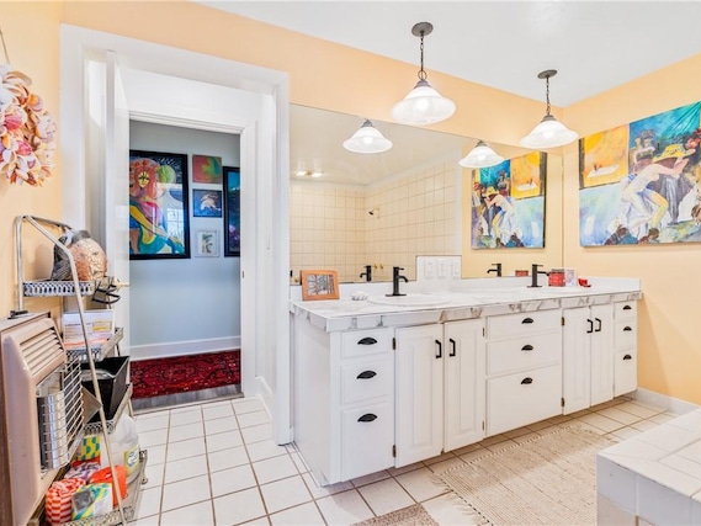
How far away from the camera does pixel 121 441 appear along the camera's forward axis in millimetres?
1589

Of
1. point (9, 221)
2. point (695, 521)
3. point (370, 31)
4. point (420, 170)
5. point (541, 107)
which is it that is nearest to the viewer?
point (695, 521)

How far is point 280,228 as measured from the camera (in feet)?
6.79

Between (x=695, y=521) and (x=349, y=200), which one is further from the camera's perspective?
(x=349, y=200)

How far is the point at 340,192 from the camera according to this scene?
2.32m

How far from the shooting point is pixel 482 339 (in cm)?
188

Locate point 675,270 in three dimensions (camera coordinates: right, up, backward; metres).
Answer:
(2.24, -0.05, -2.41)

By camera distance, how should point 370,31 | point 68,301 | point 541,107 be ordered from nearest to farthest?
1. point 68,301
2. point 370,31
3. point 541,107

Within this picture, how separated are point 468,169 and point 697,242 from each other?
1.54 m

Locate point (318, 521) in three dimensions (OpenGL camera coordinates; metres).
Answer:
(-0.13, -1.07, -1.46)

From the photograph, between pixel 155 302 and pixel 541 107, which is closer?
pixel 541 107

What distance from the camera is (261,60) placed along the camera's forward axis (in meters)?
2.04

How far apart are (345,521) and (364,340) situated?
0.73 metres

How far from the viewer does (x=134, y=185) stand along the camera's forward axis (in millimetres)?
3574

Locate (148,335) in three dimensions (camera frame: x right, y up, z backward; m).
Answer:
(-2.14, -0.77, -3.76)

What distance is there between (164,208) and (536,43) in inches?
141

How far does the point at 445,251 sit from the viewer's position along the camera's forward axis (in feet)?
8.60

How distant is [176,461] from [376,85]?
2.54 meters

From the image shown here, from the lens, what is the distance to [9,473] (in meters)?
0.86

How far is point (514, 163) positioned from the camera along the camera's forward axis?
296 cm

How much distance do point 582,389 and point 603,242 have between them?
124 cm

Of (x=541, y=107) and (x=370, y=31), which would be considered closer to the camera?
(x=370, y=31)

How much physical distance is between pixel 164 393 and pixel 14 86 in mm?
2411
